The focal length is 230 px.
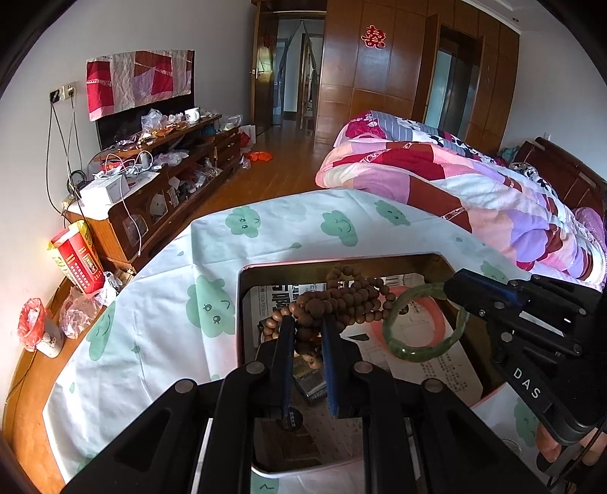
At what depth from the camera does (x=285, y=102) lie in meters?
3.844

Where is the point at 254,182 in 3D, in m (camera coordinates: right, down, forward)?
(-0.404, -0.616, 1.723)

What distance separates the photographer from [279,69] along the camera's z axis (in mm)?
2957

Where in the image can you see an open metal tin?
[242, 288]

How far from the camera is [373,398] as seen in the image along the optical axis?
6.1 cm

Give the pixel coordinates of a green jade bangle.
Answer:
(424, 323)

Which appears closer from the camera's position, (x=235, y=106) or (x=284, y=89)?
(x=235, y=106)

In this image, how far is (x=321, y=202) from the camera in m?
0.327

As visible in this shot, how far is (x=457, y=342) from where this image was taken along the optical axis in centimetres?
17.7

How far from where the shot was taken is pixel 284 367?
0.082 meters

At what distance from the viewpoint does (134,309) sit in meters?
0.173

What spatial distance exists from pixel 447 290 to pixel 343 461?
0.139 m

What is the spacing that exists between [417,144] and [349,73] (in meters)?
2.246

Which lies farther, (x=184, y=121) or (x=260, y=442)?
(x=184, y=121)

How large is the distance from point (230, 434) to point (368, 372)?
0.051m

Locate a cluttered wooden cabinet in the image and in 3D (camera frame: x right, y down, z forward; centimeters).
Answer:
(170, 167), at (-71.8, -50.1, 101.6)

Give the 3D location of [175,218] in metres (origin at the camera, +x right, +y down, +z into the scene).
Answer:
(-0.744, -0.247, 1.170)

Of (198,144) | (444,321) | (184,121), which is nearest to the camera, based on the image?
(444,321)

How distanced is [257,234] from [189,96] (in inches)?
68.52

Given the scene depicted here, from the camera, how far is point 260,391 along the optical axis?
7.0 centimetres
